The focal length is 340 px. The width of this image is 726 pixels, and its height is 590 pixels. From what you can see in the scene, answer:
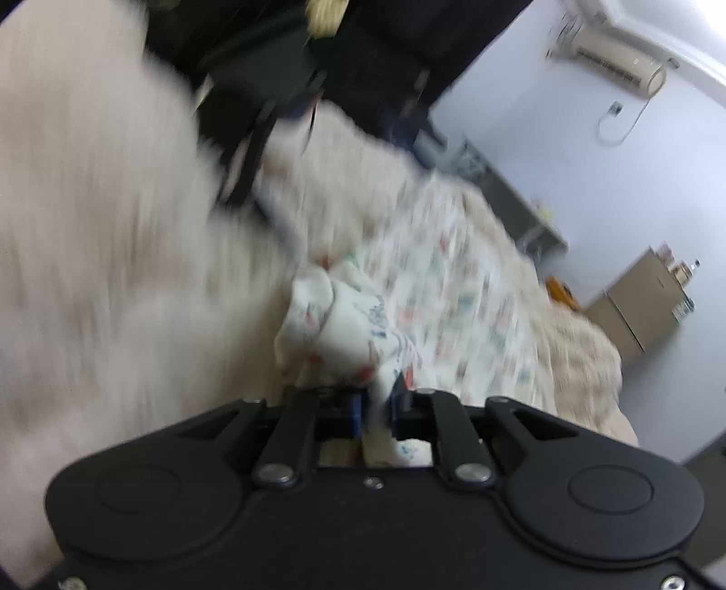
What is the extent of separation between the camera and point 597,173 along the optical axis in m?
1.806

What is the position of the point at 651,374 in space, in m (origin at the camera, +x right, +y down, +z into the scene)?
(1.563, 0.425, 1.375)

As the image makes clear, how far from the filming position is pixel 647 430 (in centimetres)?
131.7

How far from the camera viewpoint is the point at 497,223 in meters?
1.385

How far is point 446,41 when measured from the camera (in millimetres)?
1723

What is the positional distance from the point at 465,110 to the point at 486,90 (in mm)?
258

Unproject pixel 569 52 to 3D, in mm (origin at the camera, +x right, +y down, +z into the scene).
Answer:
(1639, -2063, 1887)

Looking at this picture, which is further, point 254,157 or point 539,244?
point 539,244

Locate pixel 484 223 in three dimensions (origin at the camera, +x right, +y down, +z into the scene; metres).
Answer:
(0.459, -0.313, 1.322)

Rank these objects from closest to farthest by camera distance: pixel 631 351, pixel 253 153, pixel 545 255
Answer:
pixel 253 153
pixel 631 351
pixel 545 255

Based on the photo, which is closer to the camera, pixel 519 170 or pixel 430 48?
pixel 430 48

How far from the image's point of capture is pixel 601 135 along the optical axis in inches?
70.02

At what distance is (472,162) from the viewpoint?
7.596 feet

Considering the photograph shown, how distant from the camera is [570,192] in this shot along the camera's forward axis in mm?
1962

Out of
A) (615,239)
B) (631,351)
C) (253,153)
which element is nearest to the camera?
(253,153)

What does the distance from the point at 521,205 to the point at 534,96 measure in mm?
1201

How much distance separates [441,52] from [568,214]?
139.6 centimetres

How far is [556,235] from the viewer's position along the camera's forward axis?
6.051 feet

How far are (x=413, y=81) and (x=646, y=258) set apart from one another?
177.8 centimetres

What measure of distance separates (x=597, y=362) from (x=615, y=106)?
2.274 meters

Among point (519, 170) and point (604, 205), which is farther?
point (519, 170)

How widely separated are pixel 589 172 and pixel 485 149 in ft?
3.053

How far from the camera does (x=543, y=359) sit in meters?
0.561
